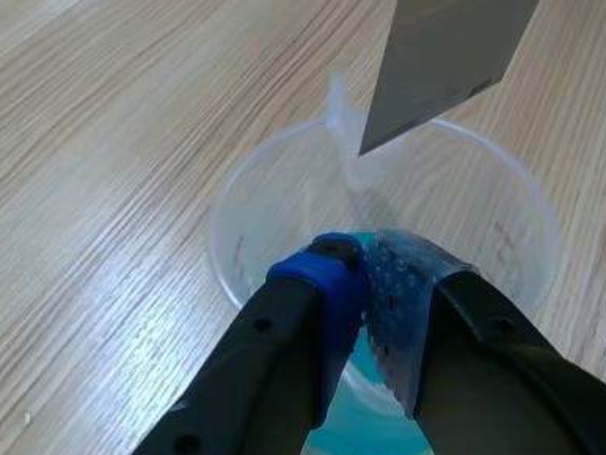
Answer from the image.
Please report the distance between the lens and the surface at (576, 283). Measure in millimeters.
It's roughly 262 millimeters from the lens.
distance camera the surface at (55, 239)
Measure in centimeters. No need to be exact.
Around 27 centimeters.
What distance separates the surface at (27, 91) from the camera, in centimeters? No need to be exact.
Roughly 33 centimeters.
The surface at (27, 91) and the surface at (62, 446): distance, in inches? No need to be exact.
Looks like 8 inches.
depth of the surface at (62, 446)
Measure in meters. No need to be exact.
Estimated at 0.22 meters.
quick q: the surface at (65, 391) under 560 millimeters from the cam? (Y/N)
Y
